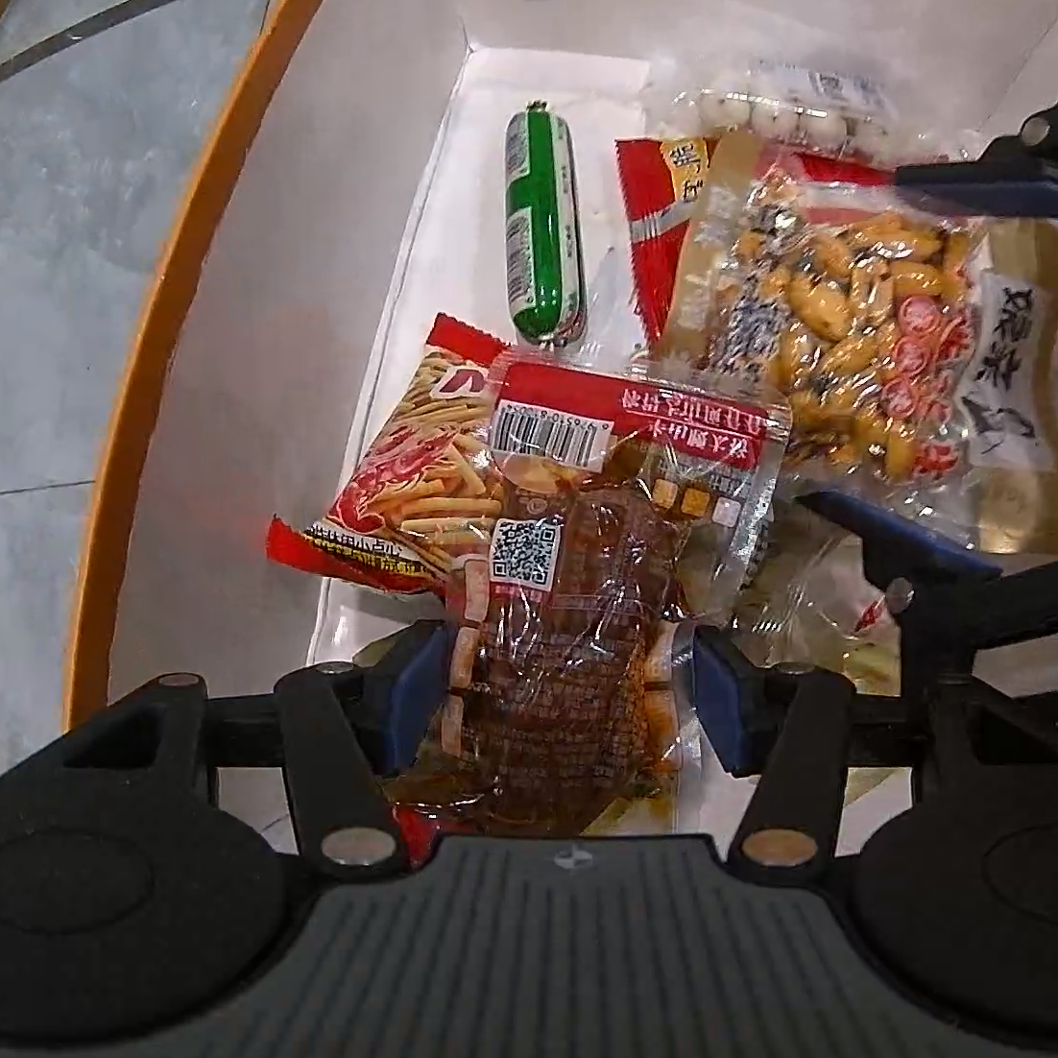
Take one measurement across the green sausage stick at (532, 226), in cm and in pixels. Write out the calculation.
Actual span ~ 2.2 cm
Edges: (506, 229), (578, 223)
Span in pixels = sqrt((578 - 506)**2 + (229 - 223)**2) = 72 px
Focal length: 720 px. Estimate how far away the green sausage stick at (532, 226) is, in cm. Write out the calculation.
Distance from the camera = focal length * actual span / span in pixels = 720 * 2.2 / 72 = 22.0 cm
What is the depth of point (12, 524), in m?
0.64
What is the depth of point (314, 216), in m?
0.16
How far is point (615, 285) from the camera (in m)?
0.23
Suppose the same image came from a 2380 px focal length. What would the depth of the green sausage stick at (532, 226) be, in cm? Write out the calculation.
Distance from the camera = focal length * actual span / span in pixels = 2380 * 2.2 / 72 = 72.7 cm
